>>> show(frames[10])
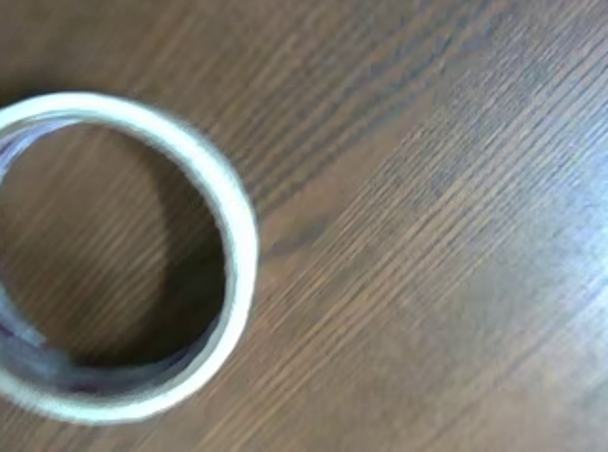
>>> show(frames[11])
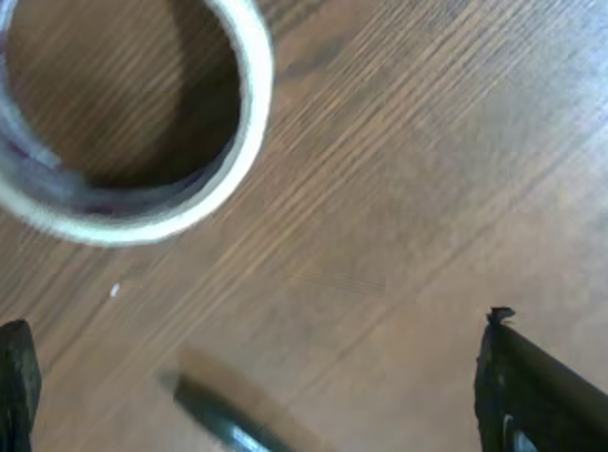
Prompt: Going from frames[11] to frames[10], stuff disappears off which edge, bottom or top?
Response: bottom

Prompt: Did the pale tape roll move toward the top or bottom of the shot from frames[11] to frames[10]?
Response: bottom

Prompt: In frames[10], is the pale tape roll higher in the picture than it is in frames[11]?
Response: no

